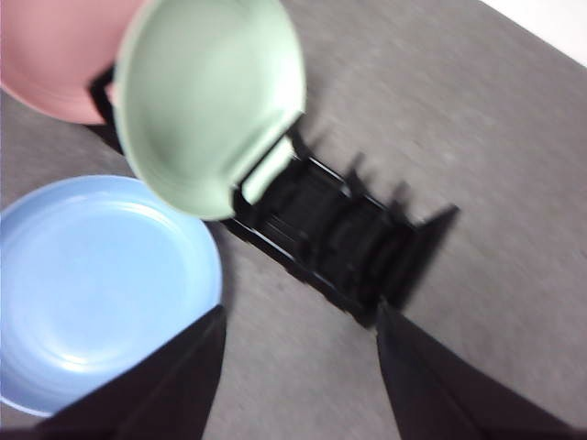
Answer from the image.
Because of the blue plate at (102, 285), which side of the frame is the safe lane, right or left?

Right.

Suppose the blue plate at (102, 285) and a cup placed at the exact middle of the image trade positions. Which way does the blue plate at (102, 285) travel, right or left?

Right.

